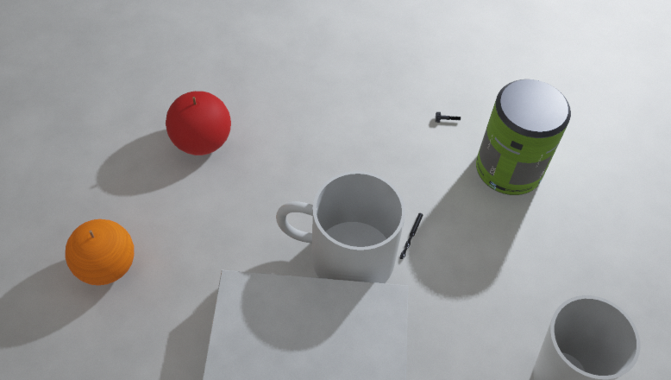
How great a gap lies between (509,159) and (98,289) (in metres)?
0.427

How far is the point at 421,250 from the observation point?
774 millimetres

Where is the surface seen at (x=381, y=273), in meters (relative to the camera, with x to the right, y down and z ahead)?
(0.044, 0.079, 0.722)

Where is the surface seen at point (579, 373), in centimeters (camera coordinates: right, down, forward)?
(19.5, 14.7, 60.6)

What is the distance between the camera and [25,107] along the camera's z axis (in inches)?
33.72

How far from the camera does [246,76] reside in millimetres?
894

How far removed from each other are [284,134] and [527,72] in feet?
1.007

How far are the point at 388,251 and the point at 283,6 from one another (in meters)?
0.411

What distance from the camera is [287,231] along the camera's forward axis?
741 mm

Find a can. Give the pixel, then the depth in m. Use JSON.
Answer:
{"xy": [522, 136], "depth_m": 0.728}

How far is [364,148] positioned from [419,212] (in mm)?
100

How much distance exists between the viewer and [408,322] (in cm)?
72.9

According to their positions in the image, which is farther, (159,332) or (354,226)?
(354,226)

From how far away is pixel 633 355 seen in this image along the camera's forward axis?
618 millimetres

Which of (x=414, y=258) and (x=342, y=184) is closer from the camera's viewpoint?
(x=342, y=184)

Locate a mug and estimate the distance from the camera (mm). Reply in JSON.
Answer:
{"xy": [351, 223], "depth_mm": 783}

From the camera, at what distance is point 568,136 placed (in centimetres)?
86.2

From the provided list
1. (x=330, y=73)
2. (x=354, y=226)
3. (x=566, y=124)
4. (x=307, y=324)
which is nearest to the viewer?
(x=307, y=324)

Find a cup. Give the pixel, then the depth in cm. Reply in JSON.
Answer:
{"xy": [586, 346], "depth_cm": 69.0}

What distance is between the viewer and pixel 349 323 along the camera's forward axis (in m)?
0.684
